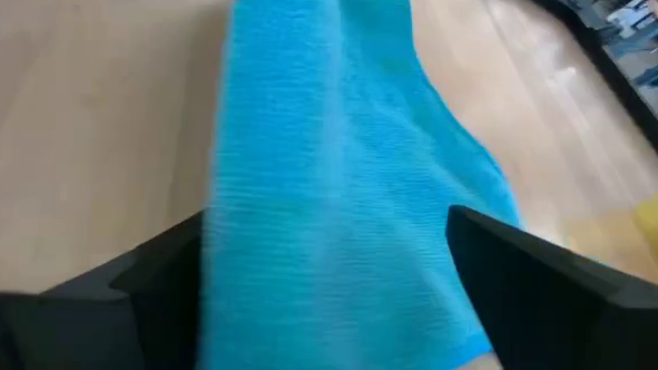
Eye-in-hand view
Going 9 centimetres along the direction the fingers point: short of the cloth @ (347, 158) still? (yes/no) No.
